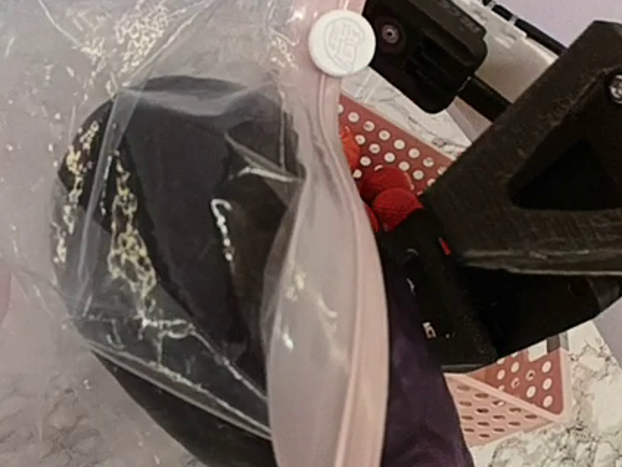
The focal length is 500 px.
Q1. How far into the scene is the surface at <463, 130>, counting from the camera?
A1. 63.8 centimetres

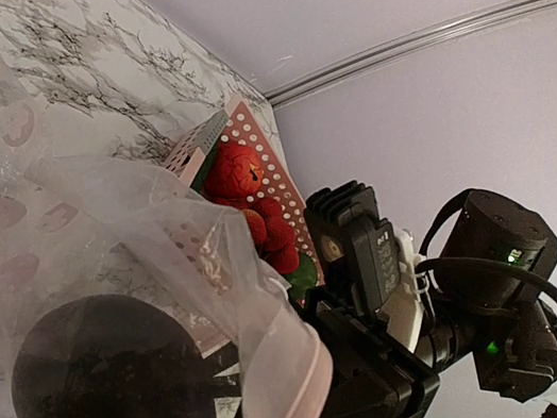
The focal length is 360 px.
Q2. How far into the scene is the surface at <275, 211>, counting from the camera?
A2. 41.4 centimetres

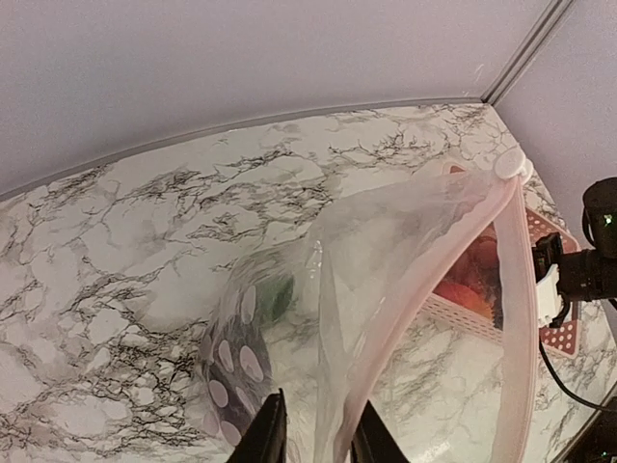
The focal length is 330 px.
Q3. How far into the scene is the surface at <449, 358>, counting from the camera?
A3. 39.9 centimetres

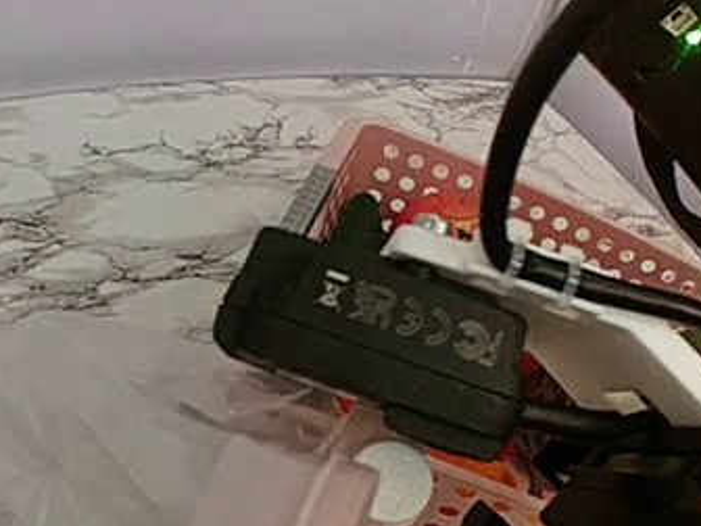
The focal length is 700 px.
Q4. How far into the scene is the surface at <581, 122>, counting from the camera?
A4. 69.9 centimetres

